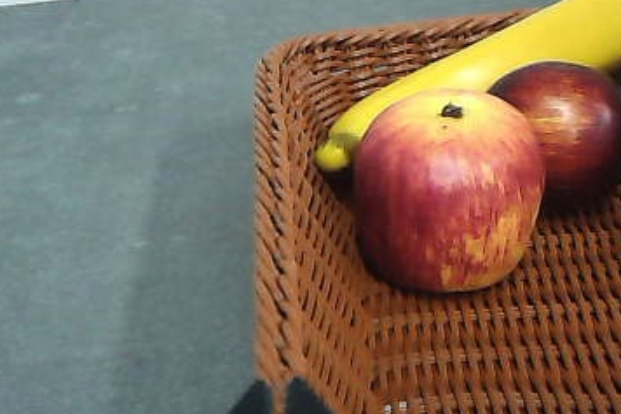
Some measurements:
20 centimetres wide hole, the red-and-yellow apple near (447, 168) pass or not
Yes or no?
yes
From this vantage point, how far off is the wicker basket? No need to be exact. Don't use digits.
twenty-five centimetres
